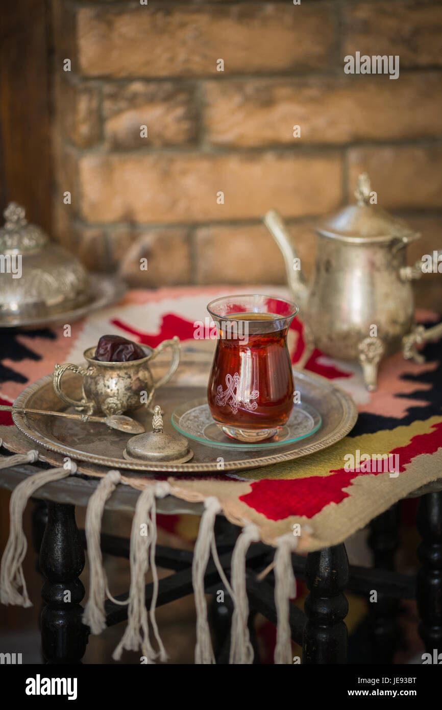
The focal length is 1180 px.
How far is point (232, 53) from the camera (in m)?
1.157
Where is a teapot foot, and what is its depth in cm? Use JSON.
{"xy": [370, 360], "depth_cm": 91.1}
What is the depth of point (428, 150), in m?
1.195
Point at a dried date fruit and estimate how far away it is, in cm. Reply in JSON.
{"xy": [117, 349], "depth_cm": 82.5}
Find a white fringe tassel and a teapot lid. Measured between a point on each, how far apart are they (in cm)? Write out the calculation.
White fringe tassel: pixel (139, 575), depth ≈ 71.8 cm
Teapot lid: pixel (365, 220), depth ≈ 90.9 cm
Offset in the image plane ≈ 28.7 cm
Depth offset = 90.9 − 71.8 = 19.1 cm
Distance = √(offset in the image plane² + depth offset²) = √(28.7² + 19.1²) = 34.5 cm
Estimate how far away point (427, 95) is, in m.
1.175
